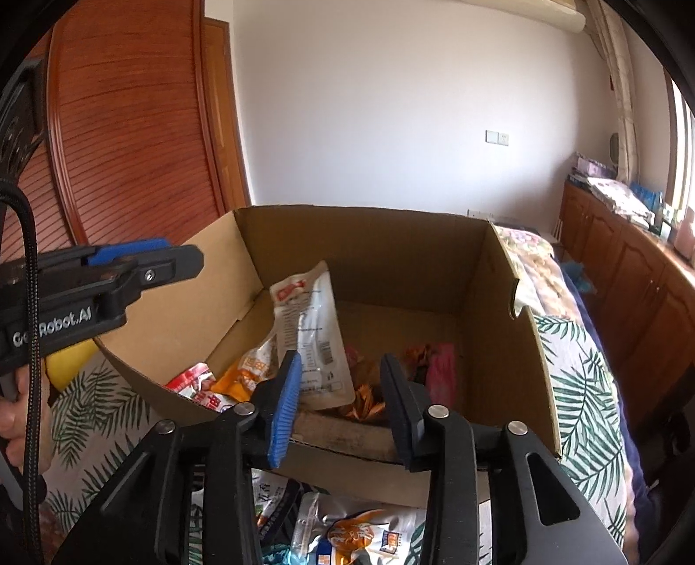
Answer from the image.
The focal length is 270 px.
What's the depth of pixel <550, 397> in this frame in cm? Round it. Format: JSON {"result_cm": 8}
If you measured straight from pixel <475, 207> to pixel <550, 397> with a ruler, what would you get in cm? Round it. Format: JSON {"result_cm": 196}
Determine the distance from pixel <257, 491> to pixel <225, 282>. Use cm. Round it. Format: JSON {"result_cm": 23}
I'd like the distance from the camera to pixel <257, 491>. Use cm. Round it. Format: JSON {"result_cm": 15}
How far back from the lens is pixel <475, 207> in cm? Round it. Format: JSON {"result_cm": 175}
